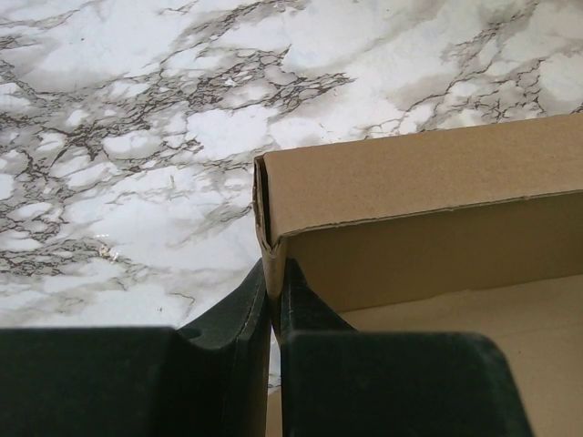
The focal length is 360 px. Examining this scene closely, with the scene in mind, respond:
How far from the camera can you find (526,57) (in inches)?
10.84

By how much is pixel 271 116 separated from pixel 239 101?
0.088 feet

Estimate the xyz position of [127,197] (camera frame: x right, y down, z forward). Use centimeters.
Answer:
(-10.8, -1.7, 23.1)

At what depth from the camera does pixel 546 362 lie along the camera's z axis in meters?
0.197

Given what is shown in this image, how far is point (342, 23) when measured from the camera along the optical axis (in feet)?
0.934

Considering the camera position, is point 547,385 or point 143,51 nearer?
point 547,385

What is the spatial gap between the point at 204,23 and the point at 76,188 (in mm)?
163

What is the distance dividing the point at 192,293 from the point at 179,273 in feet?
0.049

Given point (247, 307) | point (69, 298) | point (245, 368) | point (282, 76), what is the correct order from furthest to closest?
point (282, 76) → point (69, 298) → point (247, 307) → point (245, 368)

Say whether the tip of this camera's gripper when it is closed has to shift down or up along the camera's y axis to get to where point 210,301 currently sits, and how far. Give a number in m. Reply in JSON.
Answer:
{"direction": "down", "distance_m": 0.028}

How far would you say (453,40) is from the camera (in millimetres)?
280

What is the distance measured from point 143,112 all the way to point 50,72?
3.28 inches

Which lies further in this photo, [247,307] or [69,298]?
[69,298]

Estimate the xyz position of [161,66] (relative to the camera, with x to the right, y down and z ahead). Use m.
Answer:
(-0.100, -0.118, 0.268)

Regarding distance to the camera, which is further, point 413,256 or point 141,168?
point 141,168

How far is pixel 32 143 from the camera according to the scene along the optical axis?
9.61 inches

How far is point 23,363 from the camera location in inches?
1.26

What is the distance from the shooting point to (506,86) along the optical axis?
266mm

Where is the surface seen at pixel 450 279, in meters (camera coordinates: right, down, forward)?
(0.089, 0.032, 0.201)

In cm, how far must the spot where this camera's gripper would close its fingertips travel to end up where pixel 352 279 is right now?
5.7

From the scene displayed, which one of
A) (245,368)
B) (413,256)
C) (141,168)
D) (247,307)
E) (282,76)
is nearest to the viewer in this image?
(245,368)

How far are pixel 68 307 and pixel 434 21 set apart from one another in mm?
336

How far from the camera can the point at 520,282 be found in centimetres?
21.2

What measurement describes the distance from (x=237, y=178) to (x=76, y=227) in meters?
0.106

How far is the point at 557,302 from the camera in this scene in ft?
0.683

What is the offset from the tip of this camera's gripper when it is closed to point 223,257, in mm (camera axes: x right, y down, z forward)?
(-37, 2, 70)

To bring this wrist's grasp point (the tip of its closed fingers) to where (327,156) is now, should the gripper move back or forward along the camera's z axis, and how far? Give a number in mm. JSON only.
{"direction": "back", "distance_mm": 26}
